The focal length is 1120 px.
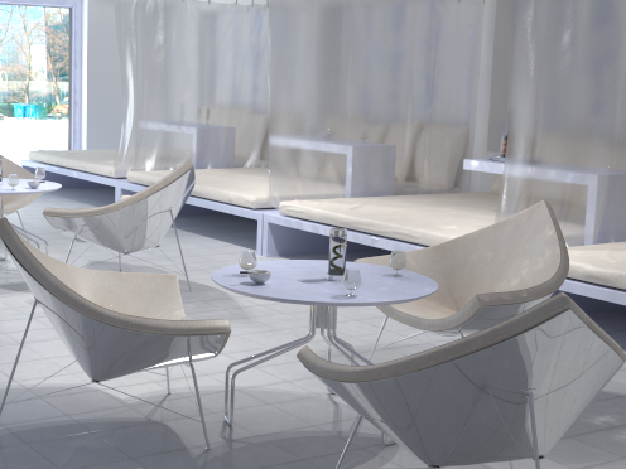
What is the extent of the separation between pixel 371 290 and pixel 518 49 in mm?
2423

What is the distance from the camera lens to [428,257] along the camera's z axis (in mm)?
5118

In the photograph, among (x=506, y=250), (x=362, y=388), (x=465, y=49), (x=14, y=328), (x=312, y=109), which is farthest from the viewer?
(x=465, y=49)

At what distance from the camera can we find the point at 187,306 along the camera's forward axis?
237 inches

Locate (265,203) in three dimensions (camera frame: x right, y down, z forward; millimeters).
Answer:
(-336, -218, 7881)

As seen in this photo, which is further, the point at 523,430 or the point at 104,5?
the point at 104,5

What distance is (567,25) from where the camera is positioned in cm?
600

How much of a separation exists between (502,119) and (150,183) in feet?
9.28

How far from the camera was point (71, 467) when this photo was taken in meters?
3.56

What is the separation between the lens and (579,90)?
6.16 metres

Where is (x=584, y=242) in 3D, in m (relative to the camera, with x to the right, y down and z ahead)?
(1.50, 0.05, 6.34)

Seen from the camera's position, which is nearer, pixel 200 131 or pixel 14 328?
pixel 14 328

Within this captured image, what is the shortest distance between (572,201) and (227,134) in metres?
4.42

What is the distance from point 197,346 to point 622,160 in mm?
3648

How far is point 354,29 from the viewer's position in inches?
313

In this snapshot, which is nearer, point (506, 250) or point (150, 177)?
point (506, 250)

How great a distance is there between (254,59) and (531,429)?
24.7ft

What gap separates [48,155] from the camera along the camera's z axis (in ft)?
35.1

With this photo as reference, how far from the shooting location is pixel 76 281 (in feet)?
13.9

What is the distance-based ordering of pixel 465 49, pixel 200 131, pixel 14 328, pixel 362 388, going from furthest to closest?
pixel 200 131, pixel 465 49, pixel 14 328, pixel 362 388

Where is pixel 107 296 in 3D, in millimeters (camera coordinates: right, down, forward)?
(-792, 241, 4273)

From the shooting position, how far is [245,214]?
7.89 m

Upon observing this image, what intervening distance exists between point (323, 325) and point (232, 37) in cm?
626
